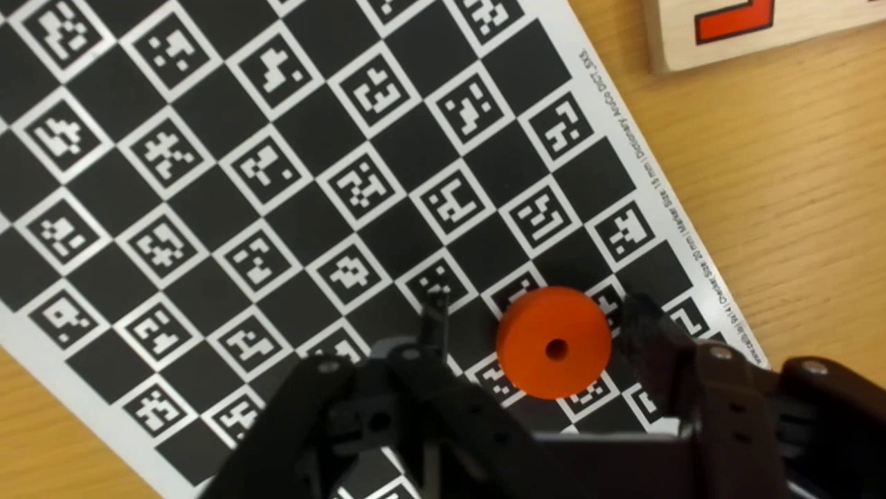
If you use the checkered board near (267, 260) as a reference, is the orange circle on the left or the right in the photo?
Right
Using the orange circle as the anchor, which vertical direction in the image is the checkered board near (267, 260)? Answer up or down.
Up
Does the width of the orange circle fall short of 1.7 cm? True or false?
False
